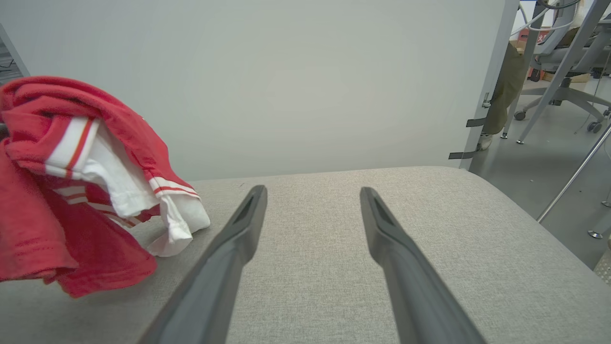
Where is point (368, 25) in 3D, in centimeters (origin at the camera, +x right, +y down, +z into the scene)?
(13.2, -30.7, 48.8)

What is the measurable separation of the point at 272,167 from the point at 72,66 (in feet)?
1.907

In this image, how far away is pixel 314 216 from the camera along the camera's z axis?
347 millimetres

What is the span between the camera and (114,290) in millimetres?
257

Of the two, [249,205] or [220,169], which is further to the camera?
[220,169]

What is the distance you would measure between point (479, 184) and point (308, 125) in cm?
39.5

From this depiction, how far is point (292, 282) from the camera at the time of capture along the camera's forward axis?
0.255 m

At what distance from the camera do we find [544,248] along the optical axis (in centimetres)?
27.8

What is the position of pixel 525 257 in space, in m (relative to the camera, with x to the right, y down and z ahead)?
(0.260, 0.103, 0.267)

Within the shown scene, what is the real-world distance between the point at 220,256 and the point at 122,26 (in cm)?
69.7

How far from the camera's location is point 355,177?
1.472 feet

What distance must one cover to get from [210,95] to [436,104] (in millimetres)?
564

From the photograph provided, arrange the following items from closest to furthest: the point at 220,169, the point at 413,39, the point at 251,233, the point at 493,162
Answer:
the point at 251,233 < the point at 413,39 < the point at 220,169 < the point at 493,162

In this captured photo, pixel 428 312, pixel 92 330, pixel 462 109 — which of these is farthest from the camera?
pixel 462 109

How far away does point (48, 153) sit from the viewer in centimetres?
15.3

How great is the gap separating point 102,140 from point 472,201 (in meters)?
0.466

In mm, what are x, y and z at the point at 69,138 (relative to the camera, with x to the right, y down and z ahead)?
(-171, -23, 163)

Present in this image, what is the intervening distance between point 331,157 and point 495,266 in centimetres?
45.8

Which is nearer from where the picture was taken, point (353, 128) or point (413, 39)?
point (413, 39)

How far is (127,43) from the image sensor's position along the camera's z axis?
539mm

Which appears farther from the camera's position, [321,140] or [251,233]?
[321,140]

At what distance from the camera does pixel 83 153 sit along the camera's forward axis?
166mm

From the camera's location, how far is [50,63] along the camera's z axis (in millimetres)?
572
